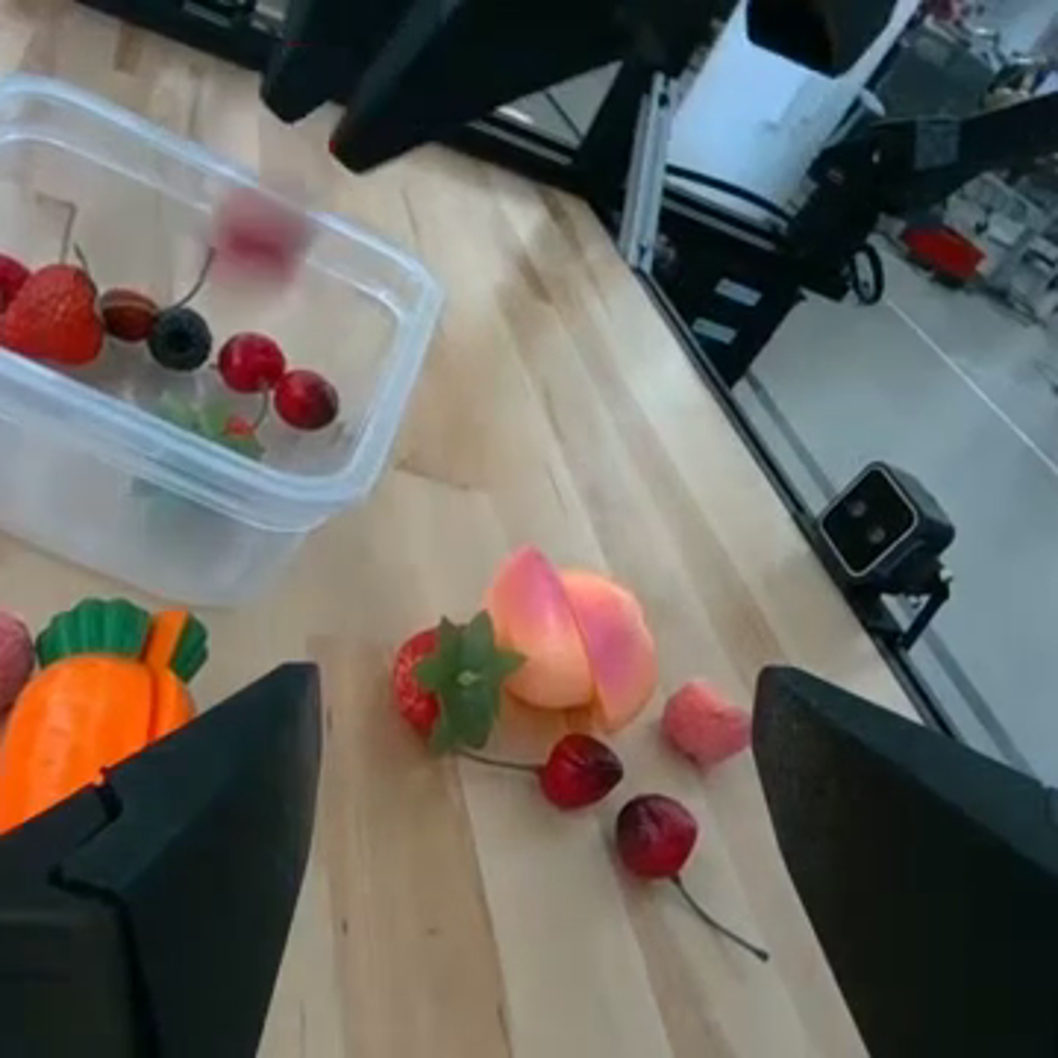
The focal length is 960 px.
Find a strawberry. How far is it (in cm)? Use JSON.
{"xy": [51, 333], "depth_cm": 31.2}
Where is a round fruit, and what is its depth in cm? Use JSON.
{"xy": [254, 365], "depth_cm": 35.0}
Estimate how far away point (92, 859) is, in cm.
6.2
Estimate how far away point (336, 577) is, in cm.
30.9
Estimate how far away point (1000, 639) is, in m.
2.328
